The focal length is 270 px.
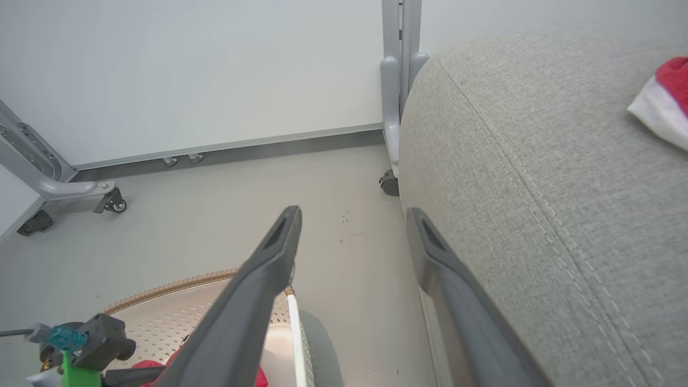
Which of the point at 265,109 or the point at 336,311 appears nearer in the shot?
the point at 336,311

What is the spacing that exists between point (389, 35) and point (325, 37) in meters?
0.134

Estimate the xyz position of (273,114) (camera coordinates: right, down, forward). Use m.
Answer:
(-0.176, -0.197, 0.667)

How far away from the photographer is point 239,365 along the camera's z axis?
0.192 ft

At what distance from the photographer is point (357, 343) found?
1.336ft

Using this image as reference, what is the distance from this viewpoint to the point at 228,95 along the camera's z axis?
627 millimetres

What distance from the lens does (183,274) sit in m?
0.540

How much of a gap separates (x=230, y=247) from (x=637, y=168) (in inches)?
23.77

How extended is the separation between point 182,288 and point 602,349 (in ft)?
1.335

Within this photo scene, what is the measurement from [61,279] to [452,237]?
2.754 ft

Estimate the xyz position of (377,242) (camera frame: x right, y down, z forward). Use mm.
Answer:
(68, 98, 524)

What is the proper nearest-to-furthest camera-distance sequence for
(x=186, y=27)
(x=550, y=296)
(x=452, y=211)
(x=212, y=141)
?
(x=550, y=296) → (x=452, y=211) → (x=186, y=27) → (x=212, y=141)

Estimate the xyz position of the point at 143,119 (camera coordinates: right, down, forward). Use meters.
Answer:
(-0.511, -0.189, 0.665)

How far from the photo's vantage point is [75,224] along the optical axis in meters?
0.700

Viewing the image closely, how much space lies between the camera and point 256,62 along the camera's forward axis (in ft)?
1.890

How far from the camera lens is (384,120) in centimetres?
66.4

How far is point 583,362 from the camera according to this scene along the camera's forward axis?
0.107 meters

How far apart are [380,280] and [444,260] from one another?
16.35 inches

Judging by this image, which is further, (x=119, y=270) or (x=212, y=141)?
(x=212, y=141)

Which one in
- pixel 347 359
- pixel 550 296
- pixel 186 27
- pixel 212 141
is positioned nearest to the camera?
pixel 550 296

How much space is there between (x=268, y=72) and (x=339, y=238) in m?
0.403

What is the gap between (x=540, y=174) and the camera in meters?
0.155

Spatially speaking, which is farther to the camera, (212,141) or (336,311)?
(212,141)
